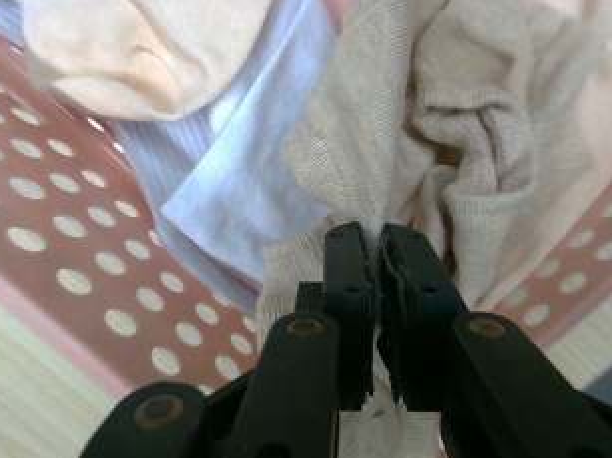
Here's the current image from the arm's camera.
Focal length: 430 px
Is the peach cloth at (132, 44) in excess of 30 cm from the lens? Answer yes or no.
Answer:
No.
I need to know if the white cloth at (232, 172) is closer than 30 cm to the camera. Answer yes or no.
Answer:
Yes.
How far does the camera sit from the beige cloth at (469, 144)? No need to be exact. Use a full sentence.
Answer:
The beige cloth at (469, 144) lies at roughly 11 cm from the camera.
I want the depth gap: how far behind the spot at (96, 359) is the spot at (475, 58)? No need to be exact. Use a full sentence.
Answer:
In this image, the spot at (475, 58) is behind the spot at (96, 359) by roughly 2 cm.
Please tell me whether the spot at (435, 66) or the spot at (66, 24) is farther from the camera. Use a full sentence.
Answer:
Of the two, the spot at (435, 66) and the spot at (66, 24), the farther is the spot at (66, 24).
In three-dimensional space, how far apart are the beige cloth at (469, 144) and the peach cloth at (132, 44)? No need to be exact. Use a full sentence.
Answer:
The straight-line distance between the beige cloth at (469, 144) and the peach cloth at (132, 44) is 11 cm.
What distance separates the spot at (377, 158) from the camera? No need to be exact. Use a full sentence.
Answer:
The distance from the camera to the spot at (377, 158) is 10 cm.
